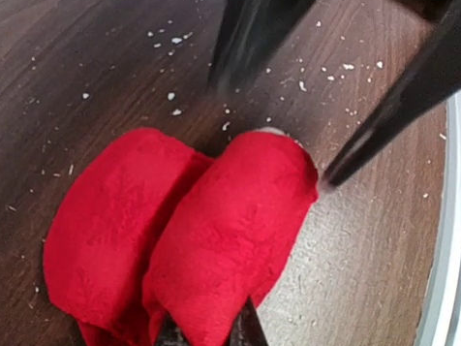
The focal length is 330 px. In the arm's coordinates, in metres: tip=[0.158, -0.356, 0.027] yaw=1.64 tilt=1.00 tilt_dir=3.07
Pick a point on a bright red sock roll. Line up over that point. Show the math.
Bright red sock roll: at (223, 248)
Where the gripper would land: (210, 308)
Offset right in the image ≈ -0.002 m
Offset up in the image ≈ 0.014 m
Image right, in the arm's axes = (cos(yaw), sin(yaw)) = (cos(1.64), sin(1.64)) = (-0.069, 0.998)
Image up, in the arm's axes = (-sin(yaw), cos(yaw)) = (-0.998, -0.069)
Move = offset right · image right + offset up · image up = -0.002 · (-0.069, 0.998) + 0.014 · (-0.998, -0.069) = (-0.014, -0.003) m
Goal = tip + move = (0.158, -0.356) + (-0.014, -0.003) = (0.144, -0.359) m
Length of the move = √((-0.014)² + (-0.003)²) = 0.014 m
Lined up before moving (within 0.02 m)? 0.014 < 0.02, so yes
